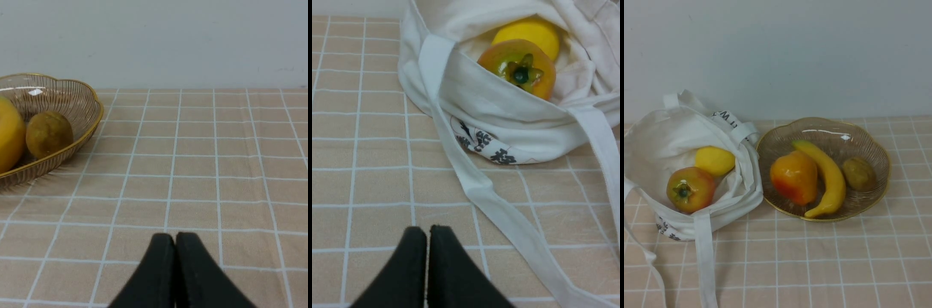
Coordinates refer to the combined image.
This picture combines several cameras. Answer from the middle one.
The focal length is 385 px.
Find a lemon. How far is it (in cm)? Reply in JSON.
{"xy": [527, 31], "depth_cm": 40.1}
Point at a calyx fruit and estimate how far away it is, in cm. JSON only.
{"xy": [517, 69], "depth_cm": 33.2}
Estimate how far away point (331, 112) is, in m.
0.381
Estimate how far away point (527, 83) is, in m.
0.330
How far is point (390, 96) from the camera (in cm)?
40.9
